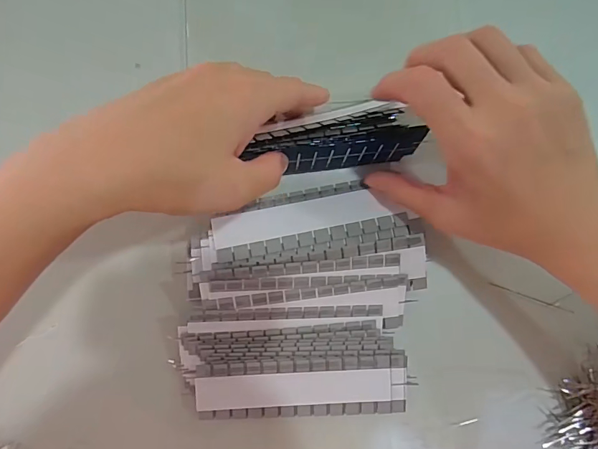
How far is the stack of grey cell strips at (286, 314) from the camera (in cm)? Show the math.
Endpoints: (187, 287), (426, 287)
Actual size ≈ 15.4 cm
Size in pixels = 426 - 187 = 239 px
Focal length ≈ 420 px
Depth = focal length * actual size / size in pixels = 420 * 15.4 / 239 = 27.1 cm
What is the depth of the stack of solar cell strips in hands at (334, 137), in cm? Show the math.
Endpoints: (239, 155), (429, 131)
Actual size ≈ 12.3 cm
Size in pixels = sqrt((429 - 239)^2 + (155 - 131)^2) = 192 px
Depth = focal length * actual size / size in pixels = 420 * 12.3 / 192 = 26.9 cm
